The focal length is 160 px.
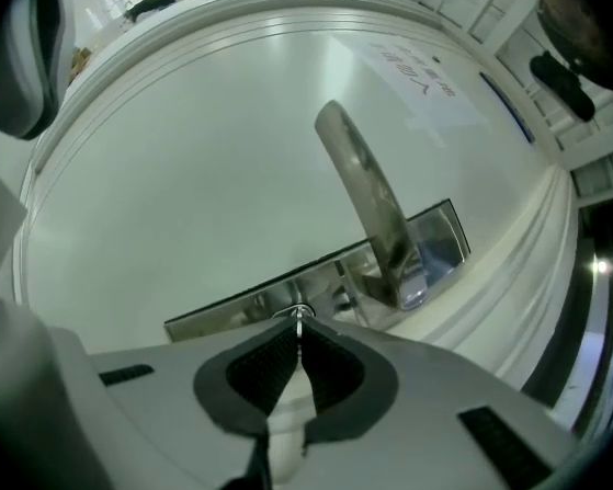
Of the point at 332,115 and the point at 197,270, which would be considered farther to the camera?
the point at 197,270

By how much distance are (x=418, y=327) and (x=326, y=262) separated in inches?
3.90

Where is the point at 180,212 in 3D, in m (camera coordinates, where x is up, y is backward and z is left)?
(0.032, -0.137, 0.124)

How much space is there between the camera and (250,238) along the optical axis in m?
0.138

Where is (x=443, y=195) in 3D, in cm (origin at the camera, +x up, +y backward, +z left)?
(5.5, -15.6, -15.8)

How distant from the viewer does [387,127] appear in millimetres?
163

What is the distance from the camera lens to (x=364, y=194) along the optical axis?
0.091 m

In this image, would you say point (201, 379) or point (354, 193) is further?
point (354, 193)

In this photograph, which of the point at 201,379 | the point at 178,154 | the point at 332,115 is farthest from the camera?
the point at 178,154

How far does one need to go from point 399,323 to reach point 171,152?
299 millimetres

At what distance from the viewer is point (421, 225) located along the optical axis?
14.5 cm

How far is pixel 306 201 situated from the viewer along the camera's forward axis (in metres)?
0.145

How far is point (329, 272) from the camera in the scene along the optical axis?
0.132 meters

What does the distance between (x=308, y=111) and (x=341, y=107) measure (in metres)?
0.106

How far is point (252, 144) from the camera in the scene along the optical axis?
15.0cm

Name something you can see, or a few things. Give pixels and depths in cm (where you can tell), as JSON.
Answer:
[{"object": "small metal key", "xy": [302, 314]}, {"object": "long steel lock plate", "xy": [245, 304], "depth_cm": 12.6}]

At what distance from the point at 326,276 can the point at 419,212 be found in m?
0.118

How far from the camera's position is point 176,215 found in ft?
0.447
